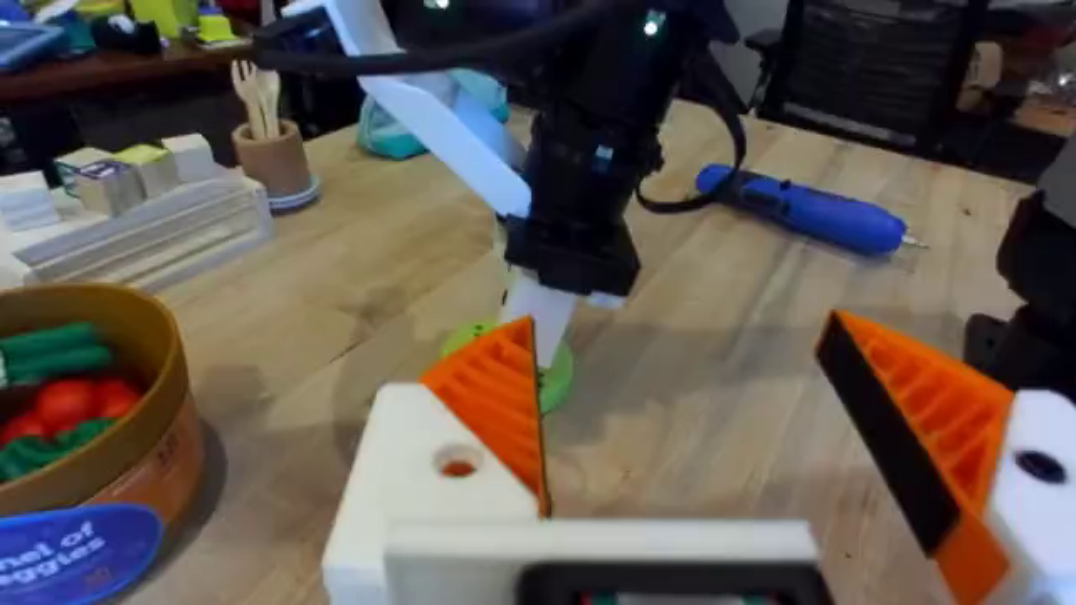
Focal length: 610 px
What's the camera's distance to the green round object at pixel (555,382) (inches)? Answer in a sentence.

From the lens, the green round object at pixel (555,382) is about 15.6 in away.

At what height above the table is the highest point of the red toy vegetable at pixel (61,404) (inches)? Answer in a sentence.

Measured up from the table, the highest point of the red toy vegetable at pixel (61,404) is at 2.7 in.

